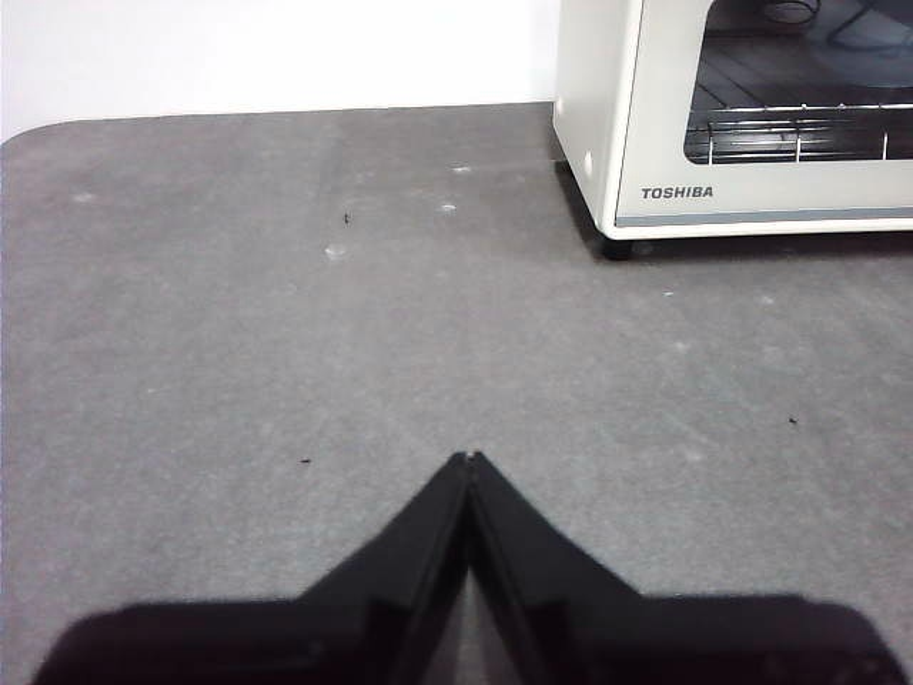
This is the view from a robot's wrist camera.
Seen from the wrist camera, the oven sits off the gripper axis vertically, at 51 millimetres up.
Relative to the gripper, the oven is on the right.
The distance between the camera and the oven comes out to 356 millimetres.
